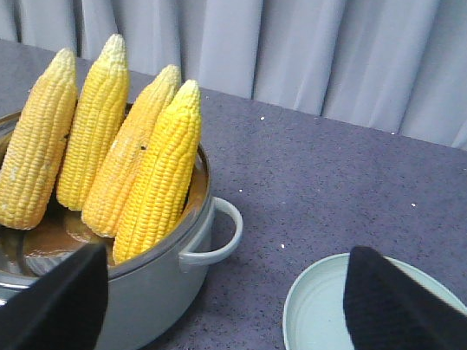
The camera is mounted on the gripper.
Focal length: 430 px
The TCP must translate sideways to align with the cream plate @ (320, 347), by 9 centimetres right.
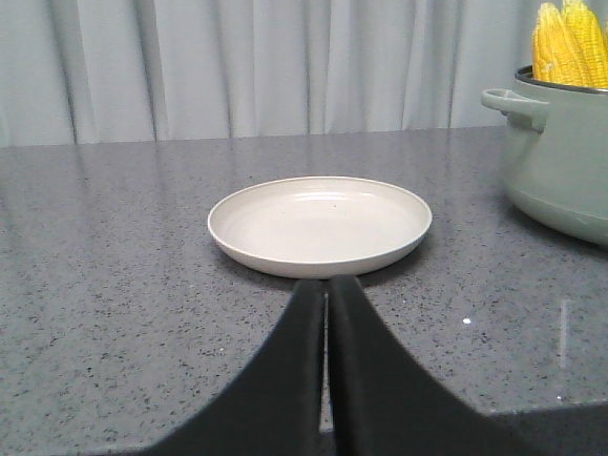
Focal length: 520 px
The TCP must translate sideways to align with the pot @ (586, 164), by 21 centimetres right.
